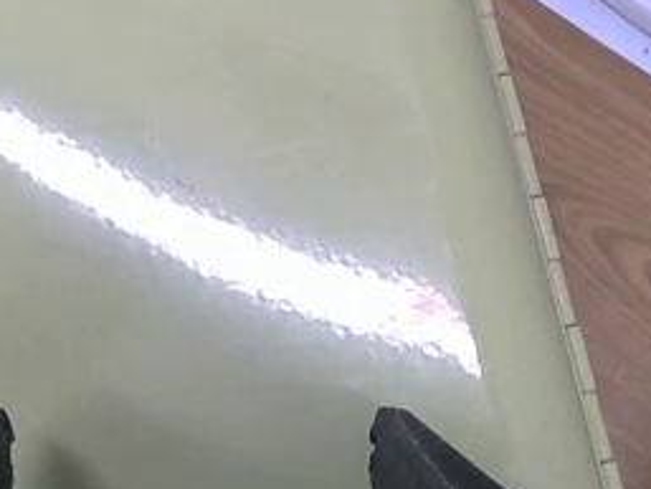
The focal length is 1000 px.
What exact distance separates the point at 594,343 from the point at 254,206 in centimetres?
22.3

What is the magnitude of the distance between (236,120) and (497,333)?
5.5 centimetres

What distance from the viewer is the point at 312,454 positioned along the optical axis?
158 millimetres

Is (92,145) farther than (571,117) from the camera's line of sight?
No

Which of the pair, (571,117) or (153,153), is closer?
(153,153)

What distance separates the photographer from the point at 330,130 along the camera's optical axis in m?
0.168

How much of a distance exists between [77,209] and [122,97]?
21 mm

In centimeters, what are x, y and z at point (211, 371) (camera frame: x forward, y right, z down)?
(16.0, -1.9, 2.1)

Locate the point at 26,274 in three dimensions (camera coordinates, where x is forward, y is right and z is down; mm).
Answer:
(163, -50, 5)

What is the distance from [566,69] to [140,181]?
25.4 cm

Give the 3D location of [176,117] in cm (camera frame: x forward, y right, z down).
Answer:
(16.9, -2.6, -2.1)

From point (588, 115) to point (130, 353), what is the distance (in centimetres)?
26.2

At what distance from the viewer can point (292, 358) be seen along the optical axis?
0.161 m

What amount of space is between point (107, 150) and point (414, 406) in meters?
0.066

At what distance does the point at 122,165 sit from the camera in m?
0.167

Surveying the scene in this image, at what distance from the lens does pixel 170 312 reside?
16.2 cm

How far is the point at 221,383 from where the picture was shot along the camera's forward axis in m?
0.160

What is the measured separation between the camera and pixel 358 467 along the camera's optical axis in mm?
158

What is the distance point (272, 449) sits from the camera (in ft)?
0.518

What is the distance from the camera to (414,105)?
0.169 meters
